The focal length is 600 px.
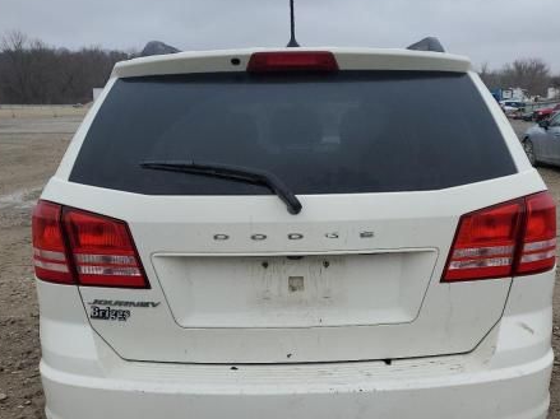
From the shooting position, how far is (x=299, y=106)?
218 cm

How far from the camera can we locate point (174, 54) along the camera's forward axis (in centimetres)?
226

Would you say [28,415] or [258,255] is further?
[28,415]

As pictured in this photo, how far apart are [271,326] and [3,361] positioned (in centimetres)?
267

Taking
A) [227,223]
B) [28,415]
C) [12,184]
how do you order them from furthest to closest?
[12,184], [28,415], [227,223]

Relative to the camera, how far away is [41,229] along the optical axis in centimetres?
208

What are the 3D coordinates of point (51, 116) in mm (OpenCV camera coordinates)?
(-22264, -9037, 60104)

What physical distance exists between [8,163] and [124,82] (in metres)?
15.4

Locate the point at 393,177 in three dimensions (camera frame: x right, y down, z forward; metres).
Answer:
(0.38, -0.11, 1.98)

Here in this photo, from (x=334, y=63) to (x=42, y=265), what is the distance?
1.24 m

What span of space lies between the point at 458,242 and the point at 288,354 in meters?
0.67

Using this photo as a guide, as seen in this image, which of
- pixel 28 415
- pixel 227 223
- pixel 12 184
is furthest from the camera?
pixel 12 184

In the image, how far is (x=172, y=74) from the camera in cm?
225

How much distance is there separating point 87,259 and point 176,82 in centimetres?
72

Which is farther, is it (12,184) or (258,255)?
(12,184)

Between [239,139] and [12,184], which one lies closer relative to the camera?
[239,139]

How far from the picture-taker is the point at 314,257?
76.0 inches

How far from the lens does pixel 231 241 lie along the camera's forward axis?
1.91 m

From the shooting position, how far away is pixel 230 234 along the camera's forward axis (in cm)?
190

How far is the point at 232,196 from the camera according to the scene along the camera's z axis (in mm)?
1933

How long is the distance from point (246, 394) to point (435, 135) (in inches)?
42.8

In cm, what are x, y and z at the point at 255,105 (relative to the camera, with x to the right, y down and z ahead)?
(-8, -37, 216)

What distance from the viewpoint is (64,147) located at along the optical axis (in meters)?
22.0
